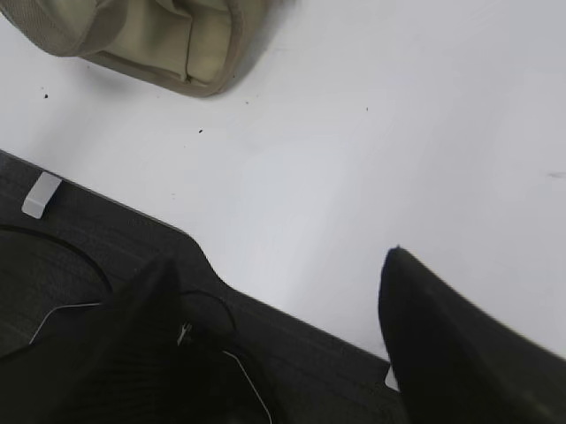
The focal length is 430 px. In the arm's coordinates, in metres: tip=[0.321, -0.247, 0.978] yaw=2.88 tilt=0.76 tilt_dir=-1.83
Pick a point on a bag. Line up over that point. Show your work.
Bag: pixel (183, 46)
Spot straight below the gripper: (278, 322)
Offset right in the image ≈ -0.071 m
Offset up in the image ≈ 0.202 m
Image right, in the arm's axes = (cos(yaw), sin(yaw)) = (cos(2.88), sin(2.88)) = (-0.966, 0.259)
Image up, in the arm's axes = (-sin(yaw), cos(yaw)) = (-0.259, -0.966)
Move = offset right * image right + offset up * image up = -0.071 * (-0.966, 0.259) + 0.202 * (-0.259, -0.966) = (0.016, -0.214) m
Goal = tip + move = (0.321, -0.247) + (0.016, -0.214) = (0.337, -0.461) m
Distance to move = sqrt(0.016^2 + (-0.214)^2) = 0.215 m
Lined up before the move (within 0.02 m)? 0.215 >= 0.02, so no
